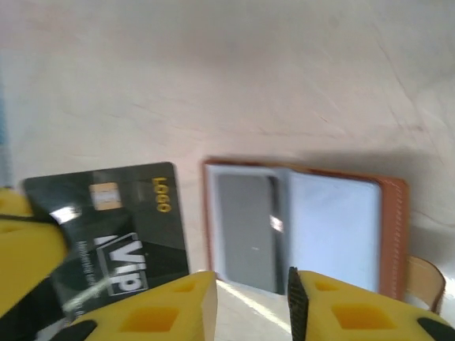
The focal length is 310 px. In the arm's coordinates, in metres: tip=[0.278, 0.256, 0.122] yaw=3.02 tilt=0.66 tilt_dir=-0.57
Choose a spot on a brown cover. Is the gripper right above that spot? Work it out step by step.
Brown cover: pixel (393, 188)
Going straight down, the gripper lands at: (355, 205)
Offset right in the image ≈ 0.019 m
Offset up in the image ≈ 0.012 m
Image right, in the arm's axes = (cos(yaw), sin(yaw)) = (cos(3.02), sin(3.02)) = (-0.993, 0.121)
Image up, in the arm's axes = (-sin(yaw), cos(yaw)) = (-0.121, -0.993)
Move = offset right · image right + offset up · image up = 0.019 · (-0.993, 0.121) + 0.012 · (-0.121, -0.993) = (-0.020, -0.010) m
New position = tip + move = (0.278, 0.256) + (-0.020, -0.010) = (0.258, 0.246) m
Length of the move = √((-0.020)² + (-0.010)²) = 0.022 m
Lined up (within 0.02 m)? 0.022 ≥ 0.02, so no
